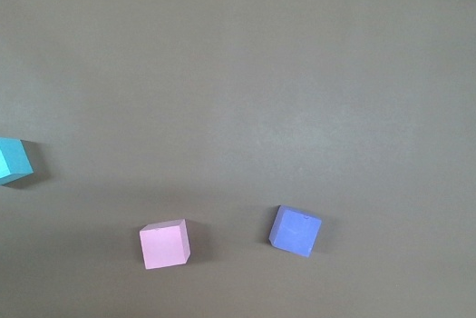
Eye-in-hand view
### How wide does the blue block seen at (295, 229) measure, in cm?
6.4 centimetres.

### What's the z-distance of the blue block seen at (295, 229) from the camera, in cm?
51.9 centimetres.

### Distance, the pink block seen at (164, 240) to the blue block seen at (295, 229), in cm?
19.4 centimetres.

